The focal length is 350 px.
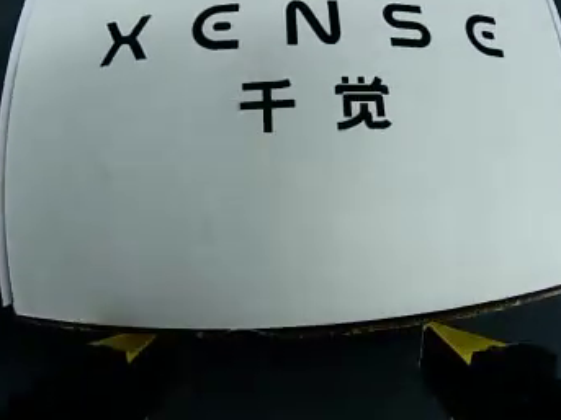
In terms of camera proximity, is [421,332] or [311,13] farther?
[421,332]

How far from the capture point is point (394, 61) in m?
0.076

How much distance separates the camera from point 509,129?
7.6 centimetres

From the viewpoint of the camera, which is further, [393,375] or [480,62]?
[393,375]

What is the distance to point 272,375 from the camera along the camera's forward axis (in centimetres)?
12.3

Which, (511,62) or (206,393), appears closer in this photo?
(511,62)

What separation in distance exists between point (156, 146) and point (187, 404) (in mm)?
107

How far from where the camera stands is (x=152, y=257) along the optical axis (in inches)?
3.01

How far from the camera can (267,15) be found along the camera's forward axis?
76 millimetres

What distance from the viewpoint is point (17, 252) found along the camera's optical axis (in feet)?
0.254

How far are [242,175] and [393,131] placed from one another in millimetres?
36

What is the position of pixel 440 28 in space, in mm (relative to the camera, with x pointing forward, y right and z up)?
(76, 42, 49)

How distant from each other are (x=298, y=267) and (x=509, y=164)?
61 mm

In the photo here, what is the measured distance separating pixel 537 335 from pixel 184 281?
156mm

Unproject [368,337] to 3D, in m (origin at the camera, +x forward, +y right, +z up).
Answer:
(0.123, 0.033, -0.049)

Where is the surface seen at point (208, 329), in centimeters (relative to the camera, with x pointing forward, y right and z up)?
(7.8, -1.7, -2.8)

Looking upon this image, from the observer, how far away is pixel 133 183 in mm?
76

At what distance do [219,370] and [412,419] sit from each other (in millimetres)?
86

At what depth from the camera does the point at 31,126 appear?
77 millimetres

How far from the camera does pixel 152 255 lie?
7.6 cm

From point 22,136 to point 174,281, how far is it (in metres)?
0.062
